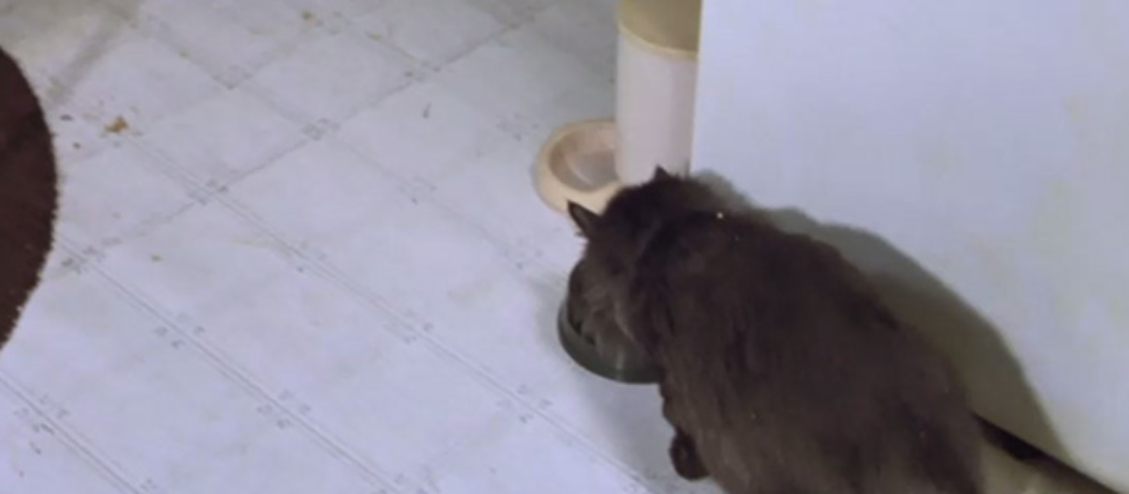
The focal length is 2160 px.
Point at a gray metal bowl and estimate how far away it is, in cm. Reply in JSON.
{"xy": [604, 351], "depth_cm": 207.7}
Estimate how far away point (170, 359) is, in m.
2.099
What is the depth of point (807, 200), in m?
1.957
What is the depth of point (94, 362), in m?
2.092
